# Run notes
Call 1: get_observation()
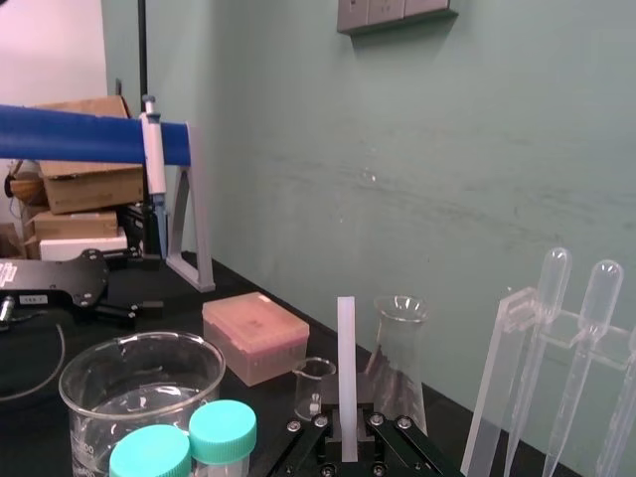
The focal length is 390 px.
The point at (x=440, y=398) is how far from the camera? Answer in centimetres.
44.3 cm
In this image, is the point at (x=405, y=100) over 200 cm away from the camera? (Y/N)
N
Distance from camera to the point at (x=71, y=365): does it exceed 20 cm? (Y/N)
Y
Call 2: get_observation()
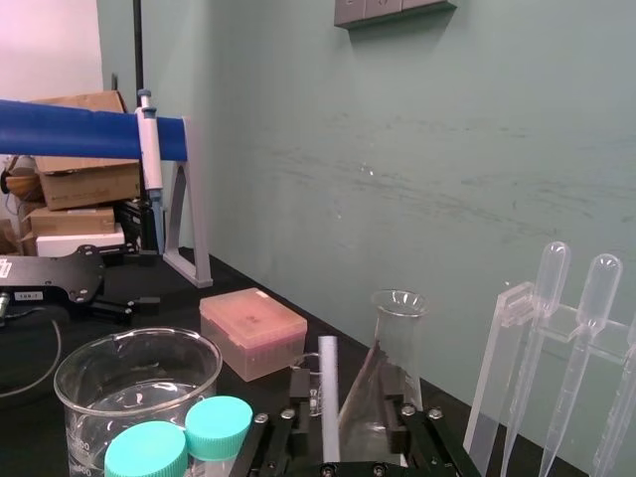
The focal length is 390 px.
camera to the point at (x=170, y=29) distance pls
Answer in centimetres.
151.8 cm
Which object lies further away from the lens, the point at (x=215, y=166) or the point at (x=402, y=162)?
the point at (x=215, y=166)
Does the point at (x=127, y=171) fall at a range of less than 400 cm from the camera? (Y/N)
Y
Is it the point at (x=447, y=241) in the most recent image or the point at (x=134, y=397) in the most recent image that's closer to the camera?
the point at (x=134, y=397) in the most recent image
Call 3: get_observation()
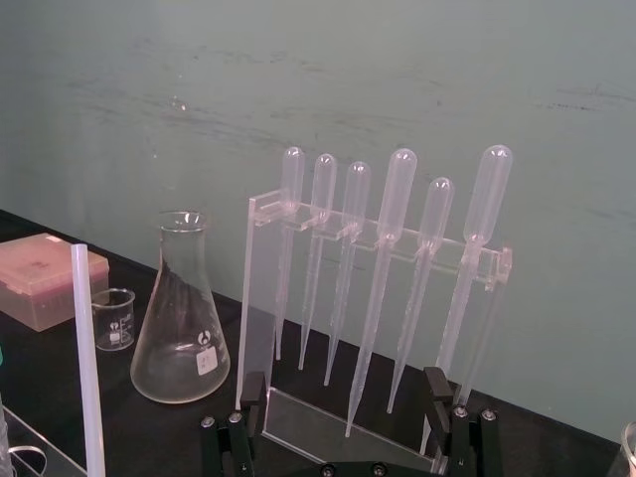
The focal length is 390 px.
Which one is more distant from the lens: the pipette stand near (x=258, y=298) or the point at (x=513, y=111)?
the point at (x=513, y=111)
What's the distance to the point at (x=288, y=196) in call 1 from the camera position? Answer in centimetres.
107.3 cm
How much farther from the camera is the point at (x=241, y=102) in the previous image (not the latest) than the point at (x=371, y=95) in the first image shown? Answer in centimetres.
36.8 cm
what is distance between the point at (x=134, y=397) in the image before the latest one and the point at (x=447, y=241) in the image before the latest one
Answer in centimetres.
58.2 cm
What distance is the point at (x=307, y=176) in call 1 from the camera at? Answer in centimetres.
100.3 cm
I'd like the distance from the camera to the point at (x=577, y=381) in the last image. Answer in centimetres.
58.4 cm
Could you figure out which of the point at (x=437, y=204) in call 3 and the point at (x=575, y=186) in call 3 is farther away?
the point at (x=575, y=186) in call 3
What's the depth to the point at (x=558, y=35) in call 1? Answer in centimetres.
55.0 cm
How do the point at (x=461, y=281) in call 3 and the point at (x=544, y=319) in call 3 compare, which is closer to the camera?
the point at (x=461, y=281) in call 3
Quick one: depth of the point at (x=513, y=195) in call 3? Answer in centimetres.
56.2 cm
